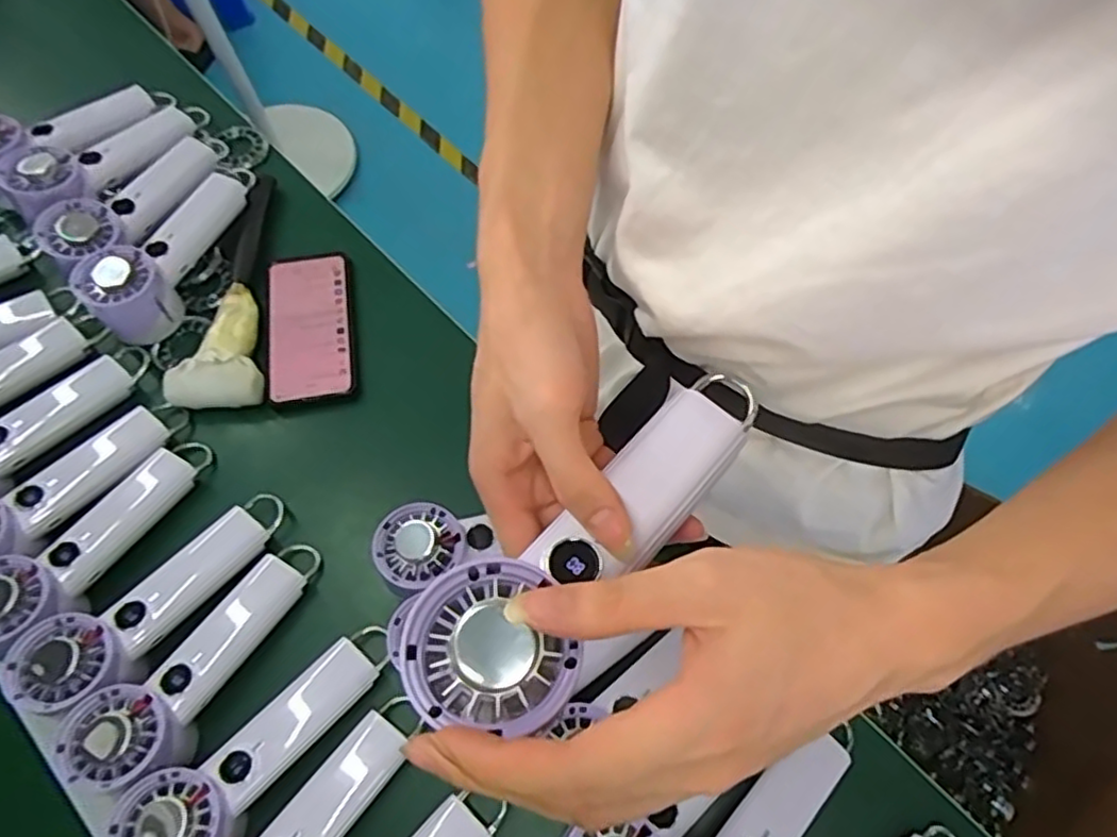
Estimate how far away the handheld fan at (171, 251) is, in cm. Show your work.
Opposite edges: (79, 301), (247, 189)
Real size ≈ 18.3 cm
Apparent size = √((247 − 79)² + (301 − 189)²) = 202 px
Focal length ≈ 710 px
Depth = focal length × real size ÷ apparent size = 710 × 18.3 ÷ 202 = 64.3 cm
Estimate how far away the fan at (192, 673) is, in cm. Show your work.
Opposite edges: (62, 772), (321, 564)
Real size ≈ 23.3 cm
Apparent size = √((321 − 62)² + (772 − 564)²) = 332 px
Depth = focal length × real size ÷ apparent size = 710 × 23.3 ÷ 332 = 49.8 cm
